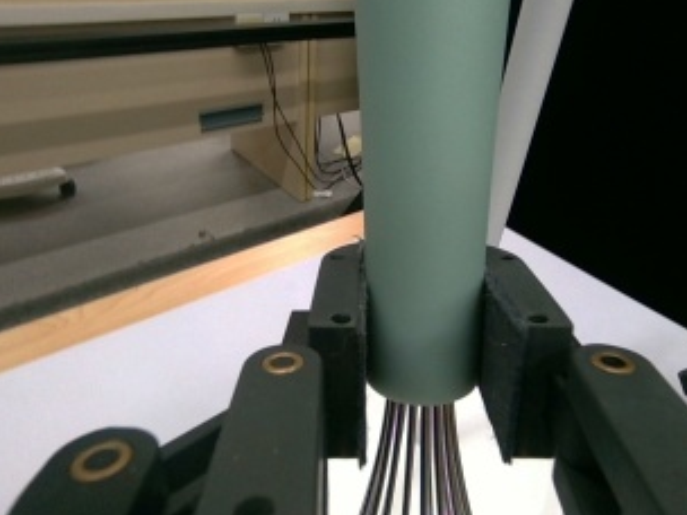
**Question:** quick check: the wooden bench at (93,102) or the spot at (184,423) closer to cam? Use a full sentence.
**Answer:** Of the wooden bench at (93,102) and the spot at (184,423), nearest the camera position is the spot at (184,423).

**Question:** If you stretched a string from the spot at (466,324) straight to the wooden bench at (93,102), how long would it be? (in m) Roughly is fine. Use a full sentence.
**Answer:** Measured point to point, the spot at (466,324) and the wooden bench at (93,102) are 1.53 metres apart.

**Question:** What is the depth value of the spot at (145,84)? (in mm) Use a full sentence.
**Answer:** Looking through the camera, the spot at (145,84) is about 1427 millimetres away.

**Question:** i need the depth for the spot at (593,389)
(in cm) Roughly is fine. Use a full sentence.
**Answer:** Relative to the camera, the spot at (593,389) sits at a depth of 6 centimetres.

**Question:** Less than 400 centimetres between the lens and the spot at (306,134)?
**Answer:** yes

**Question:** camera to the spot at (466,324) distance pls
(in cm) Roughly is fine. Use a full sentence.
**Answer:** The distance from the camera to the spot at (466,324) is 9 centimetres.

